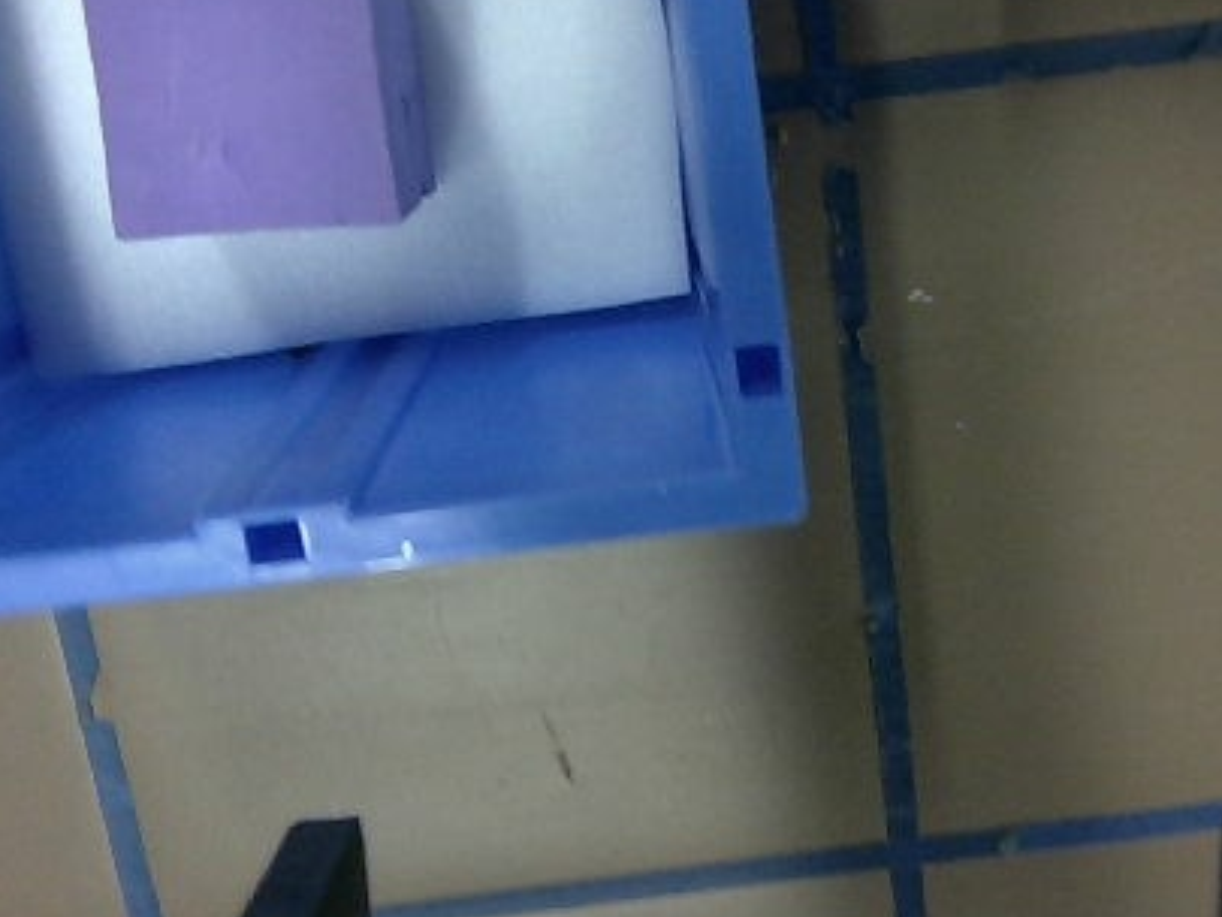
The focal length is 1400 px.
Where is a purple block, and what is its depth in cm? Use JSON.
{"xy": [254, 64], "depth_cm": 28.9}
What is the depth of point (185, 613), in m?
0.420
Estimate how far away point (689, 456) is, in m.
0.274
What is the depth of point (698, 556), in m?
0.418
